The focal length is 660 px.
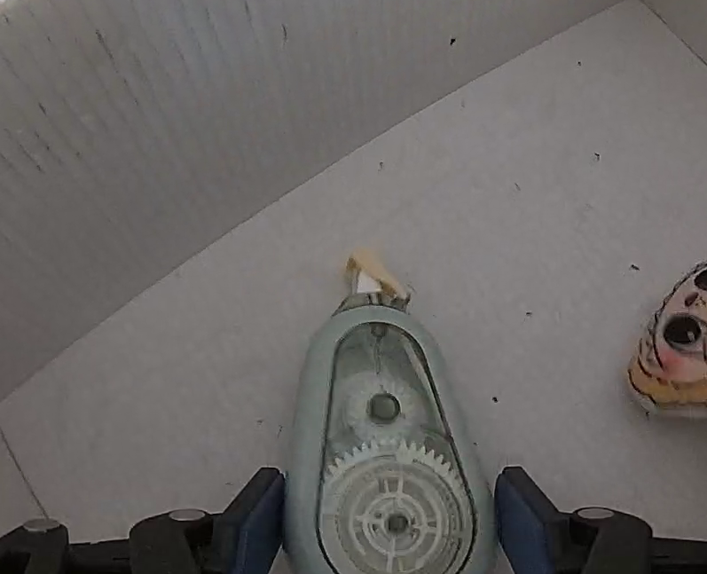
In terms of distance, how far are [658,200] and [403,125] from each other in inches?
3.50

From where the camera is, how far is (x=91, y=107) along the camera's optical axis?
0.438ft

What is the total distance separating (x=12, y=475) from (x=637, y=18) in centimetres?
27.2

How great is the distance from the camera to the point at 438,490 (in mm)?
128

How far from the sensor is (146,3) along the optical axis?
4.79 inches

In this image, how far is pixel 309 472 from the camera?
0.131 meters

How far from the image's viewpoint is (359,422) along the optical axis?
0.140 m

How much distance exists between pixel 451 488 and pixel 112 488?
0.355ft

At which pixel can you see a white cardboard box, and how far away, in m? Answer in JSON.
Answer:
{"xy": [221, 89], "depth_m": 0.155}

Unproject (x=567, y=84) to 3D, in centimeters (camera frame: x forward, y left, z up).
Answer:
(21.8, -7.5, 7.2)

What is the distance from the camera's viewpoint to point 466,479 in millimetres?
129

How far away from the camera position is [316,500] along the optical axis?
0.127m

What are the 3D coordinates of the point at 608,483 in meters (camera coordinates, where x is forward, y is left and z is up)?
(0.175, -0.073, -0.056)

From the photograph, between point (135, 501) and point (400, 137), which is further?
point (400, 137)

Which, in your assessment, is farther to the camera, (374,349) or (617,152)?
(617,152)

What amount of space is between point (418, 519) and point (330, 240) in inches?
3.99

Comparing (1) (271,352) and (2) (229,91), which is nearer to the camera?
(2) (229,91)

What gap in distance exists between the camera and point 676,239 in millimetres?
198

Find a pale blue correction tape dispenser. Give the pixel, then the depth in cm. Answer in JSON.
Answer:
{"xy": [385, 497], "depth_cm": 12.7}
